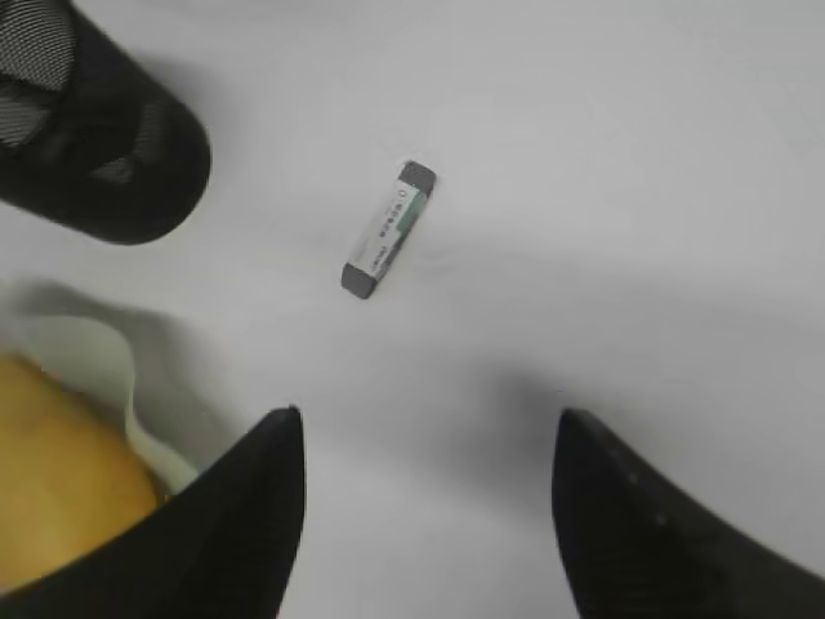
> In the direction the gripper is pointing, how far off is the eraser at pixel x=388, y=231 (metres)?
~0.17m
> Which side would I find the eraser at pixel x=388, y=231 on relative to my fingers, left or right?
left
